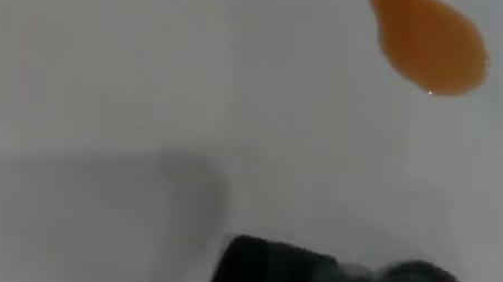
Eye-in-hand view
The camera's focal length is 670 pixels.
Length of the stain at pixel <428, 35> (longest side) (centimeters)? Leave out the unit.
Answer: 4.7
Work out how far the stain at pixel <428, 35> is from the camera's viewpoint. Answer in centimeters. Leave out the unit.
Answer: 24.1
